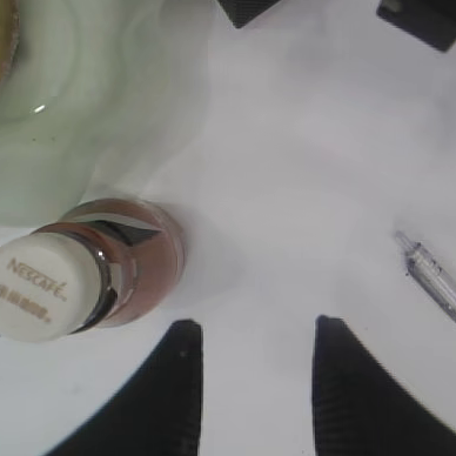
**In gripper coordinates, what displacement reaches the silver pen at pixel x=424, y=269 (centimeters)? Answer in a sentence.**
You'd move 9.7cm to the right, 7.5cm down and 19.0cm forward.

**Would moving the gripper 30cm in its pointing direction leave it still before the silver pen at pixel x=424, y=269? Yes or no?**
No

